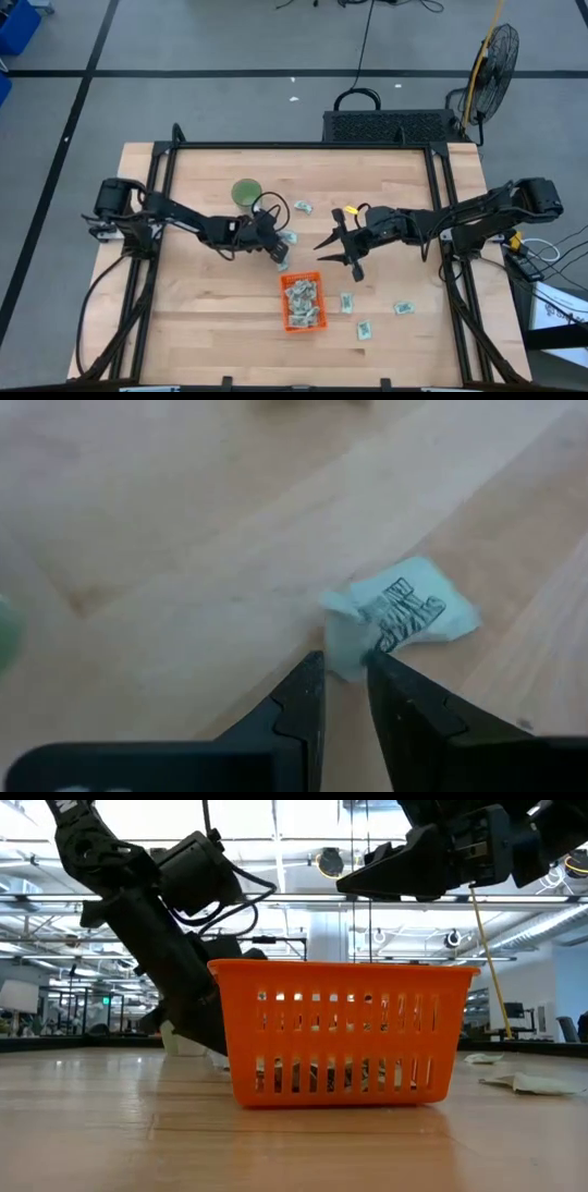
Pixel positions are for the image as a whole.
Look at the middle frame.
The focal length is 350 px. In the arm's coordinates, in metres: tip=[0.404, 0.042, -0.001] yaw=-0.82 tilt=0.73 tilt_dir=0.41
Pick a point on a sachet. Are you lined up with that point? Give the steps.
Sachet: pixel (401, 616)
Going straight down, the gripper lands at: (342, 660)
Error right in the image ≈ 0.019 m
Error up in the image ≈ 0.015 m
Image right, in the arm's axes = (cos(yaw), sin(yaw)) = (cos(-0.82), sin(-0.82)) = (0.682, -0.731)
Image up, in the arm's axes = (-sin(yaw), cos(yaw)) = (0.731, 0.682)
Move = error right * image right + error up * image up = 0.019 * (0.682, -0.731) + 0.015 * (0.731, 0.682) = (0.024, -0.004) m
Target = tip + move = (0.404, 0.042) + (0.024, -0.004) = (0.428, 0.038) m
Length of the move = sqrt(0.024^2 + (-0.004)^2) = 0.024 m
Lined up (within 0.02 m)? 0.024 >= 0.02, so no
